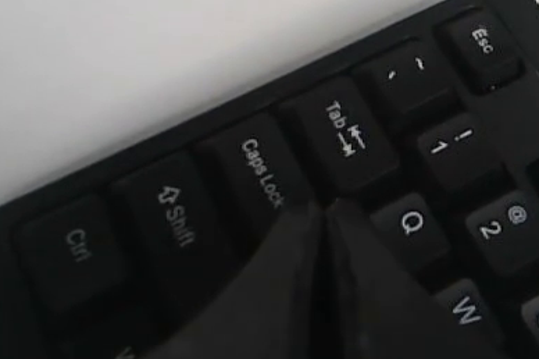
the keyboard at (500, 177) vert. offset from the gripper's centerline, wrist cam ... up: 0.009 metres
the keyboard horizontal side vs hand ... right
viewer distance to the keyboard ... 0.141 metres
